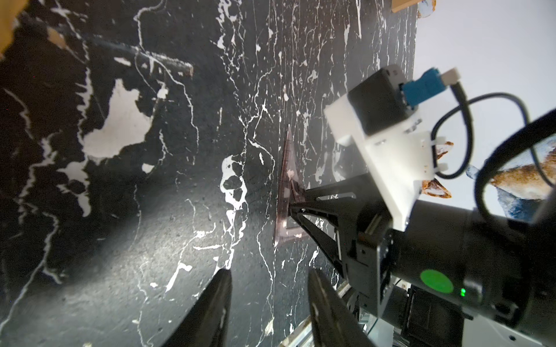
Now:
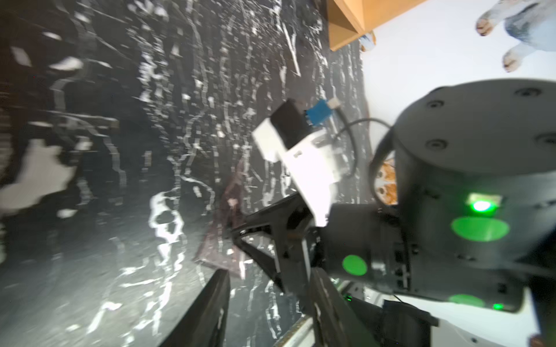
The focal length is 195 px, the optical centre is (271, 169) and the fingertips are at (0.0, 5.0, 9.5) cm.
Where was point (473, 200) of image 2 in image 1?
out of view
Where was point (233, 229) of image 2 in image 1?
[291, 204]
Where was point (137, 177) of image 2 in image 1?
[209, 136]
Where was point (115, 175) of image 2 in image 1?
[192, 131]
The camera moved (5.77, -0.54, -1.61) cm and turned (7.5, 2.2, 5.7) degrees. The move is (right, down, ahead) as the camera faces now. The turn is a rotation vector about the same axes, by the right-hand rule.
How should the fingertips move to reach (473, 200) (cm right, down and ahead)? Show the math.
In image 1: out of view, so can't triangulate
Estimated depth ≈ 8.1 cm
Right of the camera = (x − centre x) × depth / focal length = (473 − 271) × 8.1 / 195 = 8.4 cm
Down from the camera = (y − centre y) × depth / focal length = (200 − 169) × 8.1 / 195 = 1.3 cm
From the fingertips = (right, down, depth) − fingertips = (8.4, 1.3, 8.1) − (0.0, 5.0, 9.5) = (8.4, -3.7, -1.4) cm
Between the fingers? no
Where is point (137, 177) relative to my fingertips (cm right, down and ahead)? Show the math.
In image 1: (209, 136)
Lens distortion: small
With the camera's turn undone = (209, 136) rotated by (-7.5, -2.2, -5.7) degrees = (200, 168)
Shift in x = 200 − 137 = 63 px
Pixels from centre = 200 − 271 = -71 px
Depth = (focal length × move right − pixels from centre × move ahead) / shift = (195 × 5.77 − (-71) × (-1.61)) / 63 = (1125.15 − 114.31) / 63 = 1010.84 / 63 = 16.0 cm
Right of the camera = (x − centre x) × depth / focal length = (137 − 271) × 16.0 / 195 = -11.0 cm
Down from the camera = (y − centre y) × depth / focal length = (177 − 169) × 16.0 / 195 = 0.7 cm
From the fingertips = (right, down, depth) − fingertips = (-11.0, 0.7, 16.0) − (0.0, 5.0, 9.5) = (-11.0, -4.3, 6.5) cm
Between the fingers? no
